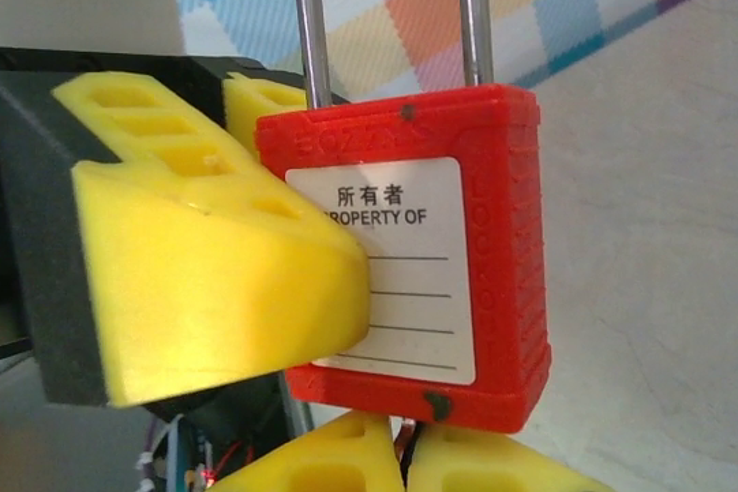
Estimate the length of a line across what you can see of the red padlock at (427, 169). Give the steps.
Physical size ≈ 3.6 cm
Edge pixels: (280, 177), (538, 164)
Size in the image = √((538 − 280)² + (177 − 164)²) = 258 px
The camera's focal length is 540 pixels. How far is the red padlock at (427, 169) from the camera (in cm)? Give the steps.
Depth = focal length × physical size ÷ size in the image = 540 × 3.6 ÷ 258 = 7.5 cm
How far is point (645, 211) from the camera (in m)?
0.443
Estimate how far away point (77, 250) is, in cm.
7.0
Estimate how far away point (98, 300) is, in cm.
7.0
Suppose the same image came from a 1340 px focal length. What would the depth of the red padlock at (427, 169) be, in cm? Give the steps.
Depth = focal length × physical size ÷ size in the image = 1340 × 3.6 ÷ 258 = 18.7 cm
